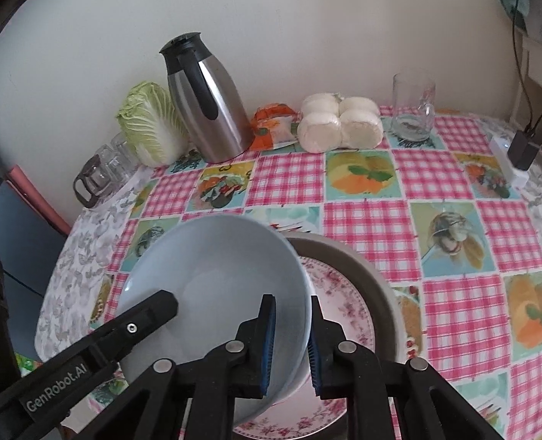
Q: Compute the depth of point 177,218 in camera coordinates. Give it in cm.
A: 40.9 centimeters or so.
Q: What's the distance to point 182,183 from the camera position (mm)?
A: Close to 466 millimeters.
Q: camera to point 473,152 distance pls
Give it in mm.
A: 314 millimeters, roughly.
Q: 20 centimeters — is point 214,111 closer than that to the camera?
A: no
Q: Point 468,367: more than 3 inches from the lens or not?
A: yes
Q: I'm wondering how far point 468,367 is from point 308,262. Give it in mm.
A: Around 223 millimeters, point to point.
